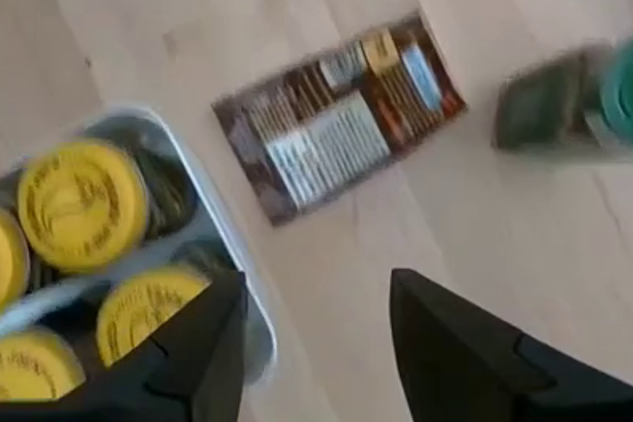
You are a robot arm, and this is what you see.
Does the end effector need a leftward or rightward shift to align with the green-lidded jar @ column 624, row 96? right
Measure the sideways offset of the white tray @ column 171, row 144 from the jaws. left 0.053 m
my fingertips and the flat brown packet @ column 342, row 115: how far apart? 0.200 m
how far ahead along the gripper direction is the white tray @ column 171, row 144 0.128 m
How far ahead, along the approach direction, is the green-lidded jar @ column 624, row 96 from the gripper fingers? 0.092 m
